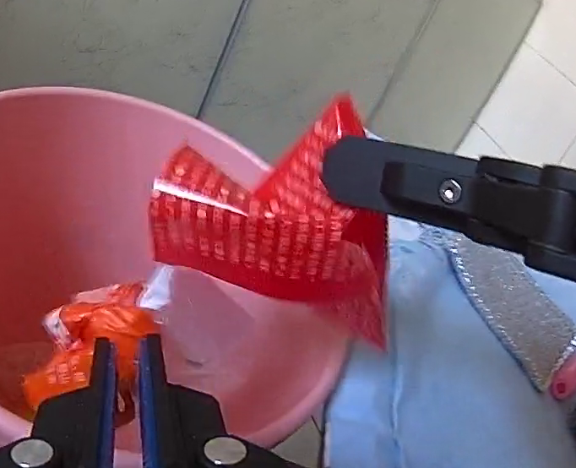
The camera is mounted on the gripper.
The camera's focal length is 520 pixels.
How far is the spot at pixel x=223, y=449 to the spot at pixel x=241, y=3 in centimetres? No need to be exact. Somewhere around 77 cm.
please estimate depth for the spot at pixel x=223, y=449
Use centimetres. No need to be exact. The camera is 8 cm from the spot at pixel x=223, y=449.
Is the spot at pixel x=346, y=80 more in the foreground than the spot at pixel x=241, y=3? no
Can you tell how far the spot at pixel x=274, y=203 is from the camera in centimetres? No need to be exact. Roughly 15 cm from the viewpoint.
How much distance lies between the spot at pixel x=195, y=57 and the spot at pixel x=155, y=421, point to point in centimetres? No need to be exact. It comes to 76 cm.
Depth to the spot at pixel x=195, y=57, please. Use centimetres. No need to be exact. Roughly 78 cm.
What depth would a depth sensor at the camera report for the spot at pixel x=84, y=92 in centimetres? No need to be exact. It's roughly 28 cm from the lens.
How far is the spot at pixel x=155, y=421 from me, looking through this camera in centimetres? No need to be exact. Estimated at 9 cm.
